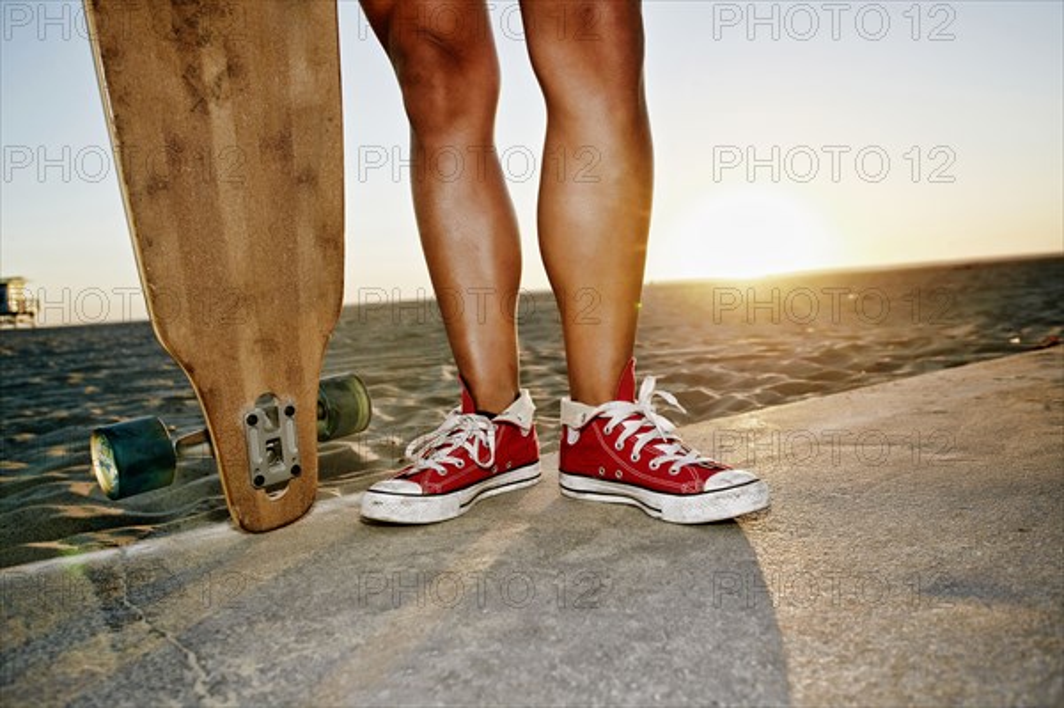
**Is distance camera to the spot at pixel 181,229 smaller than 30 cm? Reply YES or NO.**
NO

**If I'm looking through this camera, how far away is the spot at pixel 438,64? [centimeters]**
The spot at pixel 438,64 sits about 80.2 cm away.

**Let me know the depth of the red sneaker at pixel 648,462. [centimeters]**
Approximately 71.9 cm.

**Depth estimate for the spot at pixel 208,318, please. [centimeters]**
Depth: 73.4 cm.

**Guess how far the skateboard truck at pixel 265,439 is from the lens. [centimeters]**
It's roughly 75.3 cm from the lens.

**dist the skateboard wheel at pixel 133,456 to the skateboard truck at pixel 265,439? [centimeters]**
Roughly 11.9 cm in a straight line.

